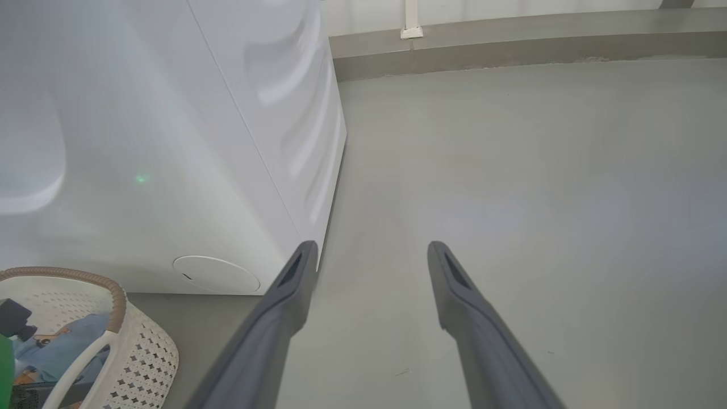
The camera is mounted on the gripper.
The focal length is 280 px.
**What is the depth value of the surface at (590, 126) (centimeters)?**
Approx. 54.3 cm.

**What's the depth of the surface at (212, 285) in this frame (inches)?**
Approx. 14.8 in.

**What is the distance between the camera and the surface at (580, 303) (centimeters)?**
Approx. 33.0 cm.

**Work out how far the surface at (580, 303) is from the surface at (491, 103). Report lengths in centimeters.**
Approx. 48.2 cm.

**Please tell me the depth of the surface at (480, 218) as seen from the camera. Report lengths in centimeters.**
Approx. 43.9 cm.

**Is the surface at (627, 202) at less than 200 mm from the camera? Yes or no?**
No.

